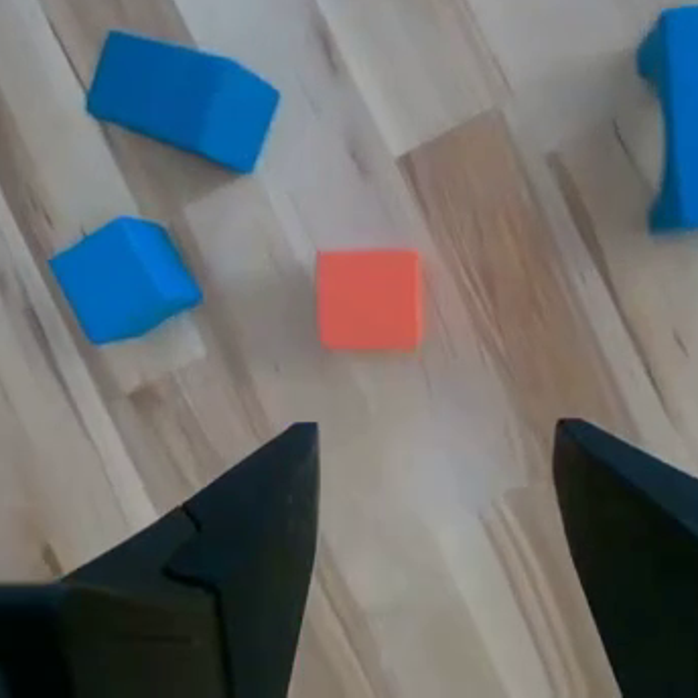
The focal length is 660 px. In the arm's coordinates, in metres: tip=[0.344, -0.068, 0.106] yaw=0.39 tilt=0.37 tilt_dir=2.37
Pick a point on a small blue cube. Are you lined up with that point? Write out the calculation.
Small blue cube: at (122, 274)
Going straight down, the gripper lands at: (466, 383)
Error right in the picture ≈ -0.103 m
Error up in the picture ≈ 0.035 m
Picture right, in the arm's axes = (cos(yaw), sin(yaw)) = (cos(0.39), sin(0.39)) = (0.925, 0.380)
Picture up, in the arm's axes = (-sin(yaw), cos(yaw)) = (-0.380, 0.925)
Move = error right × picture right + error up × picture up = -0.103 × (0.925, 0.380) + 0.035 × (-0.380, 0.925) = (-0.109, -0.007) m
Goal = tip + move = (0.344, -0.068) + (-0.109, -0.007) = (0.235, -0.075) m
Length of the move = √((-0.109)² + (-0.007)²) = 0.109 m
Lined up (within 0.02 m)? 0.109 ≥ 0.02, so no
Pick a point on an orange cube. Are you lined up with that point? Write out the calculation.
Orange cube: at (366, 278)
Going straight down, the gripper lands at: (466, 383)
Error right in the picture ≈ -0.028 m
Error up in the picture ≈ 0.033 m
Picture right, in the arm's axes = (cos(yaw), sin(yaw)) = (cos(0.39), sin(0.39)) = (0.925, 0.380)
Picture up, in the arm's axes = (-sin(yaw), cos(yaw)) = (-0.380, 0.925)
Move = error right × picture right + error up × picture up = -0.028 × (0.925, 0.380) + 0.033 × (-0.380, 0.925) = (-0.038, 0.020) m
Goal = tip + move = (0.344, -0.068) + (-0.038, 0.020) = (0.306, -0.048) m
Length of the move = √((-0.038)² + 0.020²) = 0.043 m
Lined up (within 0.02 m)? 0.043 ≥ 0.02, so no
